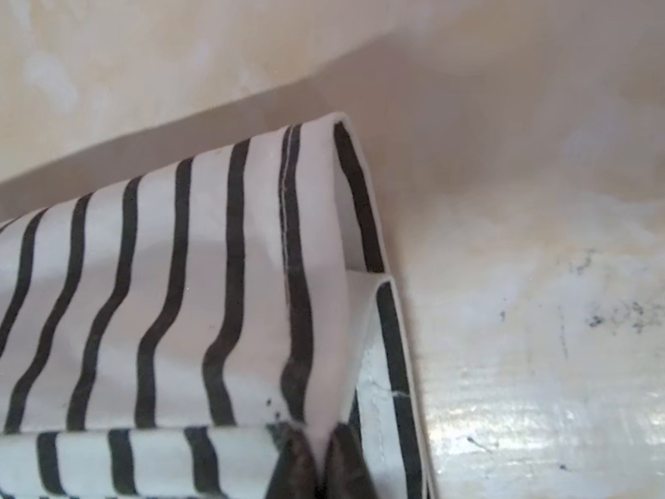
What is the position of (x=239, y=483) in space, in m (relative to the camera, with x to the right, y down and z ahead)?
(-0.019, 0.043, 0.111)

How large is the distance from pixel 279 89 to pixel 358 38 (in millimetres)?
28

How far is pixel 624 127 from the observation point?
0.13 metres

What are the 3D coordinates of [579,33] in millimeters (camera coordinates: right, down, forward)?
(62, -51, 123)

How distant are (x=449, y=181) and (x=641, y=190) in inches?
1.84

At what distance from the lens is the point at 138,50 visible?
160 mm

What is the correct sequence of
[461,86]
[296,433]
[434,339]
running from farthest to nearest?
[434,339] → [461,86] → [296,433]

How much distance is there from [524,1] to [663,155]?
0.161ft

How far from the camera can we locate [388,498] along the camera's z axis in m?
0.16

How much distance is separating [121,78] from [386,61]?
0.297 feet

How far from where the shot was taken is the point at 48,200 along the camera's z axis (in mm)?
186

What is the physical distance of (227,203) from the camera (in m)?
0.12

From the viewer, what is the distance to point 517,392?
0.498 ft

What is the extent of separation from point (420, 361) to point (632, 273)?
61 mm

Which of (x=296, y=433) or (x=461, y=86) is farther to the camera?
(x=461, y=86)

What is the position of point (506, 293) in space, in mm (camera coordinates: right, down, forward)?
(48, 10, 145)

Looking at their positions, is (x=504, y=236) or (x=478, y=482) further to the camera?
(x=478, y=482)

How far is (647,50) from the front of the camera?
0.393ft

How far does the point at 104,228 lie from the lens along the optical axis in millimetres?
140

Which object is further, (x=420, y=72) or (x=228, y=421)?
(x=420, y=72)

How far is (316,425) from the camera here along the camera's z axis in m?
0.10

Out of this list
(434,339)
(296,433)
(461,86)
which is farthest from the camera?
(434,339)

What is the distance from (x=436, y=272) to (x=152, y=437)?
0.270 feet
